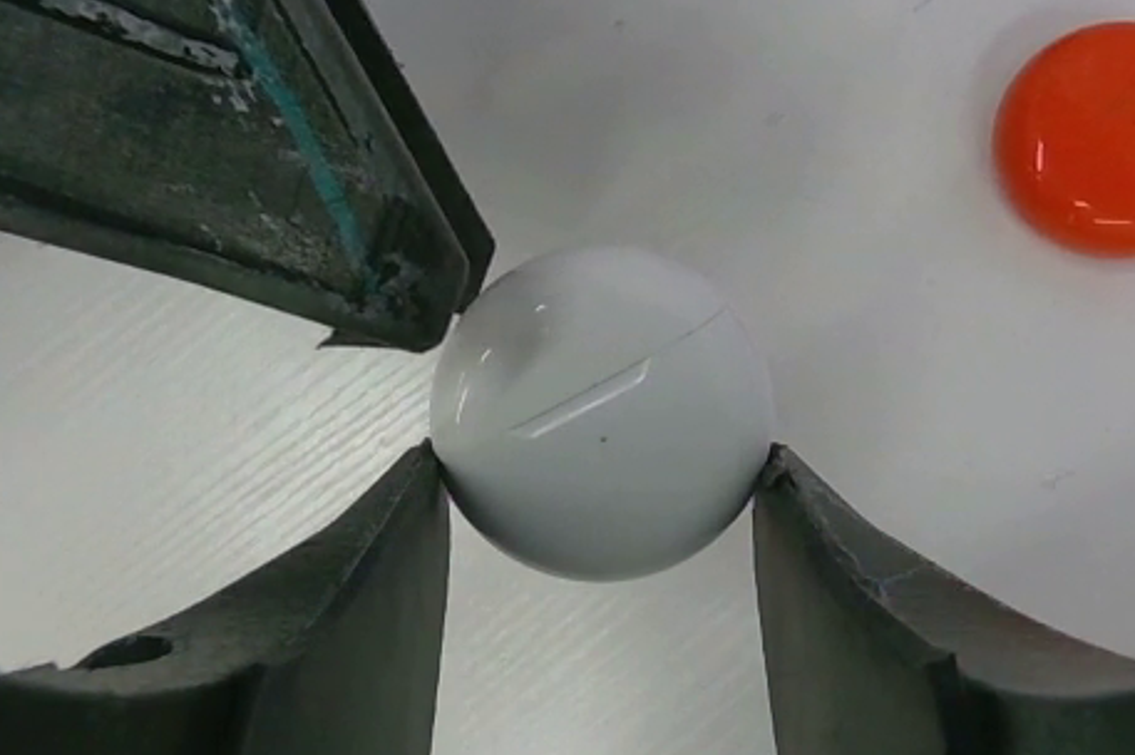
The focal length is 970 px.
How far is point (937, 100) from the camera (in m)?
0.216
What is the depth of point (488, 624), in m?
0.215
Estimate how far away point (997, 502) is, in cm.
20.5
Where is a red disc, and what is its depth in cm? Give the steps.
Position in the image: (1123, 140)
Edges: (1121, 23), (1121, 254)
Size in the image = 254 − 23 = 231 px
True size ≈ 4.7 cm
Depth = focal length × true size ÷ size in the image = 970 × 4.7 ÷ 231 = 19.7 cm
